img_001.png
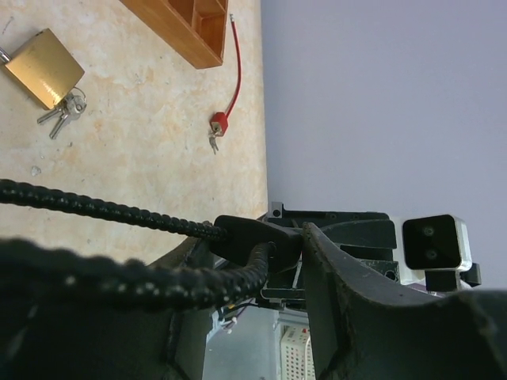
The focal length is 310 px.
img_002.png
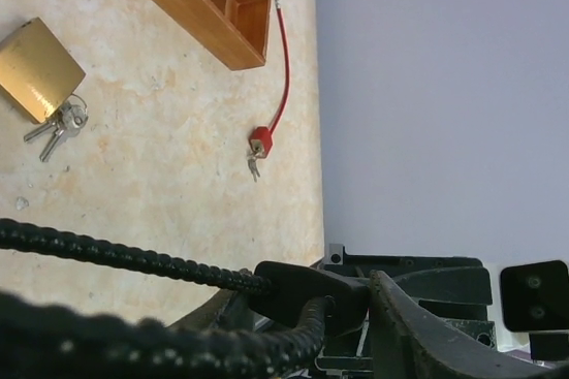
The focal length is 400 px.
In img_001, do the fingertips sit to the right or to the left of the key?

right

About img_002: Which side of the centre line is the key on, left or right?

left

